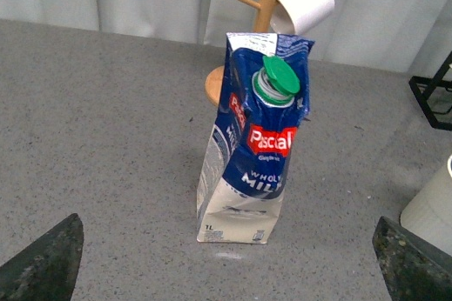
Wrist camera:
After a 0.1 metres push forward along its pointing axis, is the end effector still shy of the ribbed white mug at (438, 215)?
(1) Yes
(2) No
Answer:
(1) Yes
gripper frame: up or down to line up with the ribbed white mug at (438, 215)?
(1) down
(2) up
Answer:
(1) down
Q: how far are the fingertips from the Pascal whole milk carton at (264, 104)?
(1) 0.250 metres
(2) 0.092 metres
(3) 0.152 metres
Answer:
(3) 0.152 metres
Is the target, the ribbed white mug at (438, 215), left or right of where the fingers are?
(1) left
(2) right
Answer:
(2) right
